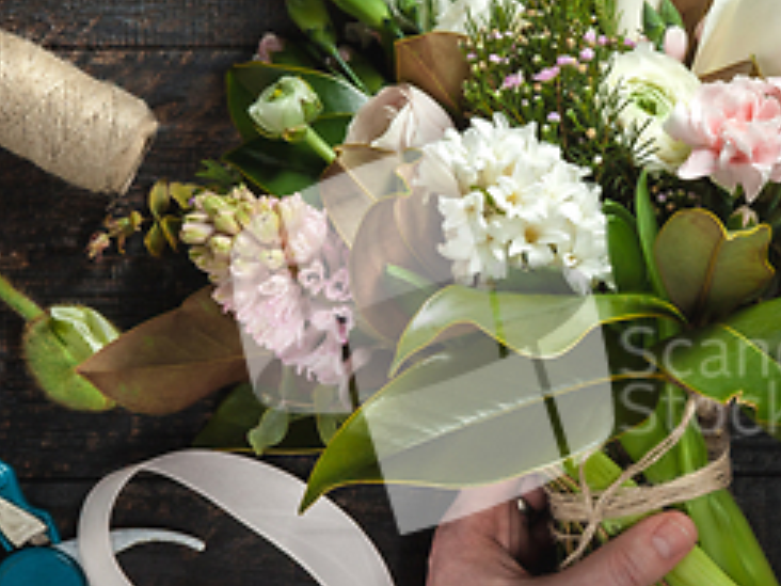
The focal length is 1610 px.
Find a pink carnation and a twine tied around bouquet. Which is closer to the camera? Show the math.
Pink carnation: pixel (737, 136), depth ≈ 59.2 cm
Twine tied around bouquet: pixel (632, 494), depth ≈ 71.6 cm
Depths: 59.2 < 71.6
Closer: pink carnation
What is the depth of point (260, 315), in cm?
65.5
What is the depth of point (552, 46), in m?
0.621
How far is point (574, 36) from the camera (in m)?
0.619
